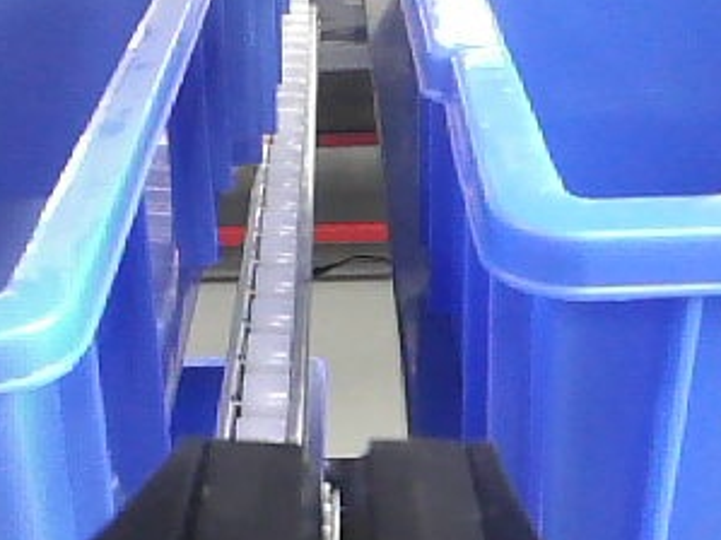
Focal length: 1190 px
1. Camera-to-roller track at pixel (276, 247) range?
66.6 cm.
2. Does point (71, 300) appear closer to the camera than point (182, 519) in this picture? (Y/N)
N.
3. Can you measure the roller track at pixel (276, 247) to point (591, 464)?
40.5 cm.
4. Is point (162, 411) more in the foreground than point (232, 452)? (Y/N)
N.
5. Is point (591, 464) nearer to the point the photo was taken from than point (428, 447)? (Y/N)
N.
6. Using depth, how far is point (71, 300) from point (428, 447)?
15.1 cm.
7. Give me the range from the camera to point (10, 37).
64.4 cm.
